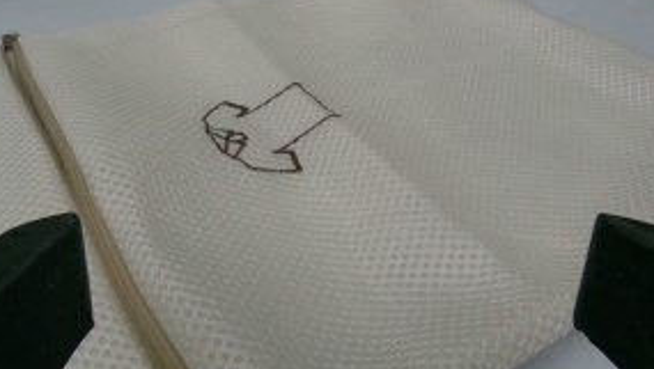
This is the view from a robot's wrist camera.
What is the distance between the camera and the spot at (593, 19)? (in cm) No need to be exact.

Maybe 35 cm.

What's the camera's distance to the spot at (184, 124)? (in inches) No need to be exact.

About 9 in from the camera.

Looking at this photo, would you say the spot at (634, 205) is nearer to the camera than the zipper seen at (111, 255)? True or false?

false

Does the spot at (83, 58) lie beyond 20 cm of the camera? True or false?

true

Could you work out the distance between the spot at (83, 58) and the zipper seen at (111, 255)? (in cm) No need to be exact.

Roughly 15 cm.

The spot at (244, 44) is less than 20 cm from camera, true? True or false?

false

